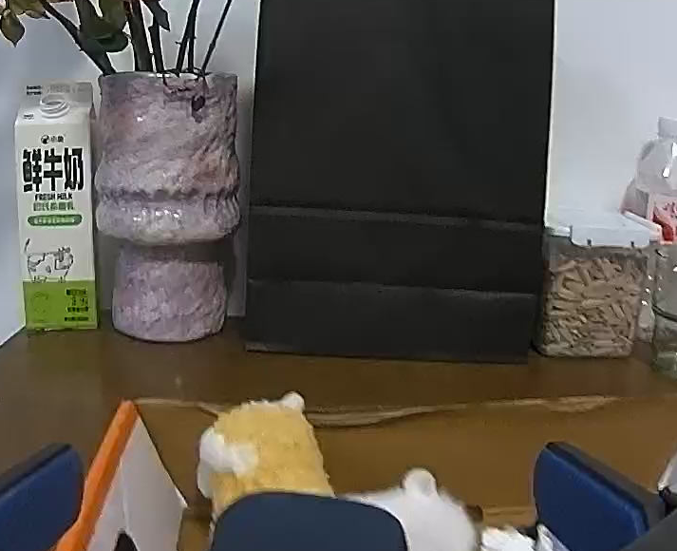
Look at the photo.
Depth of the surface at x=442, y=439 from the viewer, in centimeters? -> 37.2
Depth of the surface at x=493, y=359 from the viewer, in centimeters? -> 62.3
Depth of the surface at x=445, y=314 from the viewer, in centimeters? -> 61.5
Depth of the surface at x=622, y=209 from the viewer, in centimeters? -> 70.7
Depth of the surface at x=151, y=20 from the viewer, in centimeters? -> 54.6
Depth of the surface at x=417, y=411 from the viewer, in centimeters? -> 36.6
